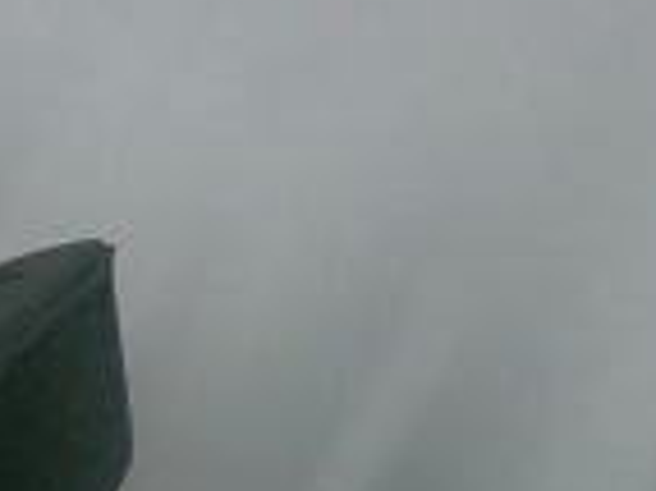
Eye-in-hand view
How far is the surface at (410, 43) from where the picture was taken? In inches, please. 7.0
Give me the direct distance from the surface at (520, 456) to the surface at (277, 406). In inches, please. 1.4
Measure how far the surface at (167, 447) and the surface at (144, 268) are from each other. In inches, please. 1.2
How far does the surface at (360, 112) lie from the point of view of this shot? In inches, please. 6.7
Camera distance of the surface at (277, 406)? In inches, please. 5.5
